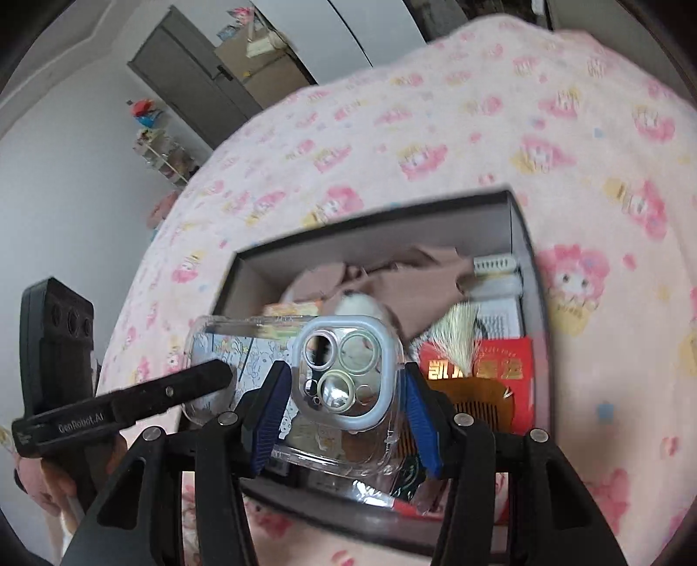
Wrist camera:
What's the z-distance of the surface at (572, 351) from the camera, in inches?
approx. 6.4 in

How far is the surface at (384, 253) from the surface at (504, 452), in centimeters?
approx. 21.7 cm

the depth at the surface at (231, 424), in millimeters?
approx. 73 mm

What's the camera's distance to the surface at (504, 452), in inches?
approx. 2.4 in

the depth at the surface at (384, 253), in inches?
approx. 10.2 in

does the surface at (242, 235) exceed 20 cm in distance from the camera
yes

